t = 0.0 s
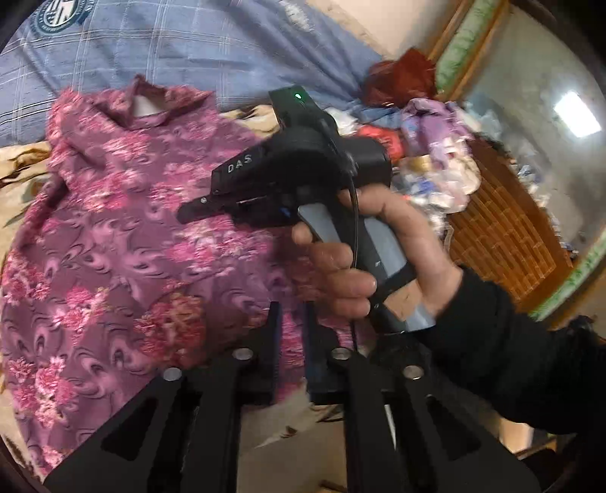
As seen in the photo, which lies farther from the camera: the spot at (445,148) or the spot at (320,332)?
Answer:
the spot at (445,148)
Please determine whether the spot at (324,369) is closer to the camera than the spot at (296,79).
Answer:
yes
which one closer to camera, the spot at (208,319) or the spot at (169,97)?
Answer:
the spot at (208,319)
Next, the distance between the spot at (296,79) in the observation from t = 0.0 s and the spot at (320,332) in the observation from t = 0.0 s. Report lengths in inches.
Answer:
around 25 inches
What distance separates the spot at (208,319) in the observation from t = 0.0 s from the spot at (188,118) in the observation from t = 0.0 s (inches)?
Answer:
around 15 inches
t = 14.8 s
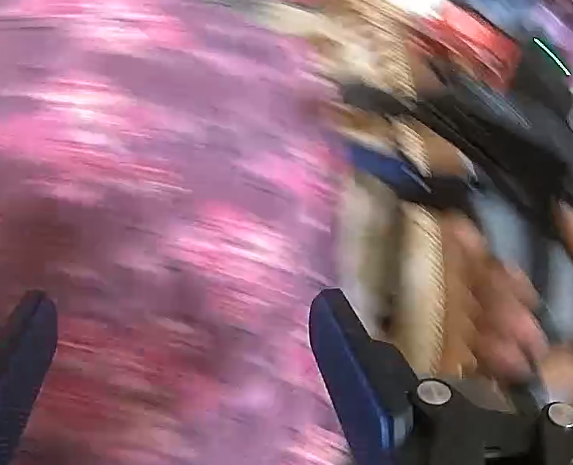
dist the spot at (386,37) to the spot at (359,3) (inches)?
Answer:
around 2 inches
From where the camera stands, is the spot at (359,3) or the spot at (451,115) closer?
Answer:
the spot at (451,115)
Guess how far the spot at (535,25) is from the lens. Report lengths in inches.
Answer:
around 23 inches
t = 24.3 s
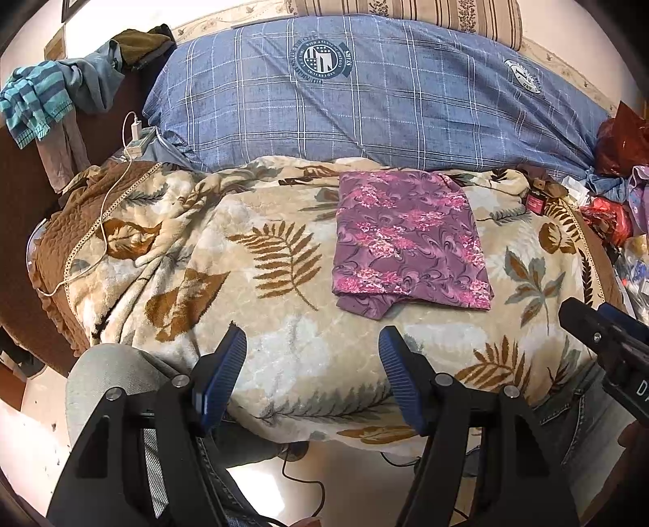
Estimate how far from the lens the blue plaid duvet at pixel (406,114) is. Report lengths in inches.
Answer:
around 20 inches
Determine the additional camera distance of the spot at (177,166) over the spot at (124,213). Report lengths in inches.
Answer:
around 6 inches
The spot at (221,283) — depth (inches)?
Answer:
around 13 inches
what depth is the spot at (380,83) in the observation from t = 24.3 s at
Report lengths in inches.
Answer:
around 19 inches
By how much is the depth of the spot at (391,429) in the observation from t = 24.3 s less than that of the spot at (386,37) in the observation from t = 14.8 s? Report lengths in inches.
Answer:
10 inches
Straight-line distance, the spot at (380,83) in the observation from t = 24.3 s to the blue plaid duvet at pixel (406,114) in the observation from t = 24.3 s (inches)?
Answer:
around 4 inches
